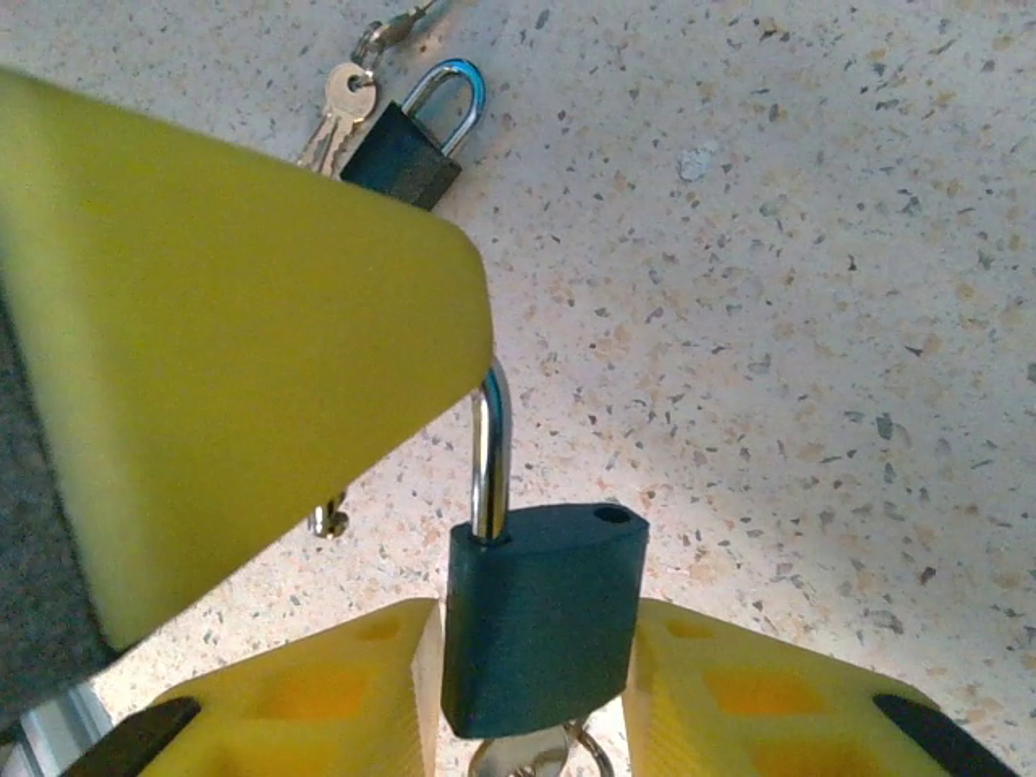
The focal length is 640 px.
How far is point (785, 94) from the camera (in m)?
0.14
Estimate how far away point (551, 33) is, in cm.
17.1
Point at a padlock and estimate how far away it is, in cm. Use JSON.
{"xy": [544, 578], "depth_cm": 7.9}
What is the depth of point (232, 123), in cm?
23.6
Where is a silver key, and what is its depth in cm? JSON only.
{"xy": [350, 93], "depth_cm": 20.0}
